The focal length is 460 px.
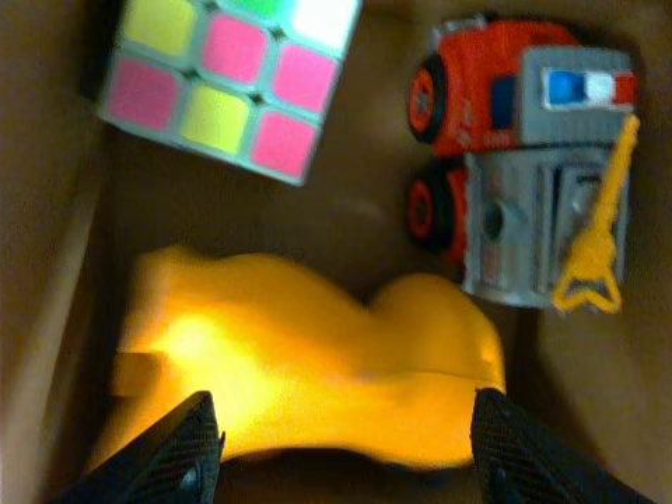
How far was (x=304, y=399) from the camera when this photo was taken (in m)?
0.132

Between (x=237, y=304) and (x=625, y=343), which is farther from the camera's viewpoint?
(x=625, y=343)

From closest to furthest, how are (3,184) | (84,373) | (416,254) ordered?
(3,184) < (84,373) < (416,254)

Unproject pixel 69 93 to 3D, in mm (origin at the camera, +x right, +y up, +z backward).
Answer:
(-71, 42, -123)

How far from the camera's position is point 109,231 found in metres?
0.172

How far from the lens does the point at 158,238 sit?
0.595 ft

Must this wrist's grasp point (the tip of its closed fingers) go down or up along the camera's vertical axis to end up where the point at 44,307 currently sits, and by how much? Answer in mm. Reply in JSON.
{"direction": "up", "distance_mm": 20}

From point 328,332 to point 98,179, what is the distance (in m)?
0.094

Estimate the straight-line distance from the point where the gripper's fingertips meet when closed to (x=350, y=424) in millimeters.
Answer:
46

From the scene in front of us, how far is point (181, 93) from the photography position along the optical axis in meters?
0.123

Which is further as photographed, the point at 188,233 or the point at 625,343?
the point at 188,233

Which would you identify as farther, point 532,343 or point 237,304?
point 532,343

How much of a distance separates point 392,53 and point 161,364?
0.148m

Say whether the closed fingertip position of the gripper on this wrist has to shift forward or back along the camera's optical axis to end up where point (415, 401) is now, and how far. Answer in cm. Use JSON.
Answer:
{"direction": "forward", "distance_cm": 4.5}

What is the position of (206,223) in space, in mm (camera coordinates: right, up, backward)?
(-52, 12, -184)

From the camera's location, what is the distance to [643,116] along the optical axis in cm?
15.2

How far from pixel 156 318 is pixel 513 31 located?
14.4 cm

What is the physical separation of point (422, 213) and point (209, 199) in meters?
0.085

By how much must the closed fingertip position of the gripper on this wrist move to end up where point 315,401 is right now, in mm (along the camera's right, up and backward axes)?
(-8, -9, -37)

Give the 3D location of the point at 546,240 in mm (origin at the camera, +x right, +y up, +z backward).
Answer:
(65, 4, -137)

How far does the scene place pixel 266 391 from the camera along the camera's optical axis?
129mm

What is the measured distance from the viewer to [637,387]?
0.487ft

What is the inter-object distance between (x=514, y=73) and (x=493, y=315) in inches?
4.36

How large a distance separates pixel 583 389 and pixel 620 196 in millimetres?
80

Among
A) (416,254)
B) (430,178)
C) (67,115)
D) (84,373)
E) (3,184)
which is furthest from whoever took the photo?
(416,254)

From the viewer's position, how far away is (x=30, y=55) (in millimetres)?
98

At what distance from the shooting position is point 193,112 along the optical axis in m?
0.124
